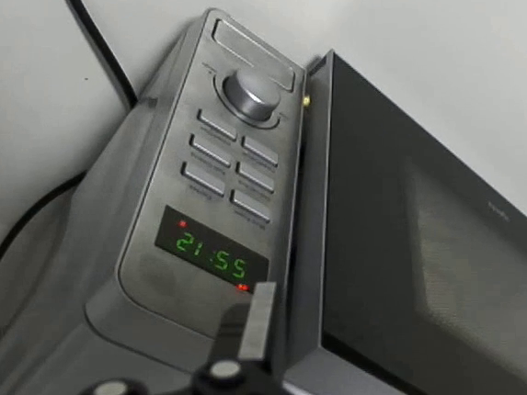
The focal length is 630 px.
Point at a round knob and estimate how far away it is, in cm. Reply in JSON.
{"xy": [250, 90], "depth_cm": 34.8}
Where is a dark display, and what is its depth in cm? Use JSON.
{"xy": [189, 240], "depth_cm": 27.2}
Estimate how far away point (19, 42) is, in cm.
43.6
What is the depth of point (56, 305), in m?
0.286
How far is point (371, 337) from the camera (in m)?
0.281
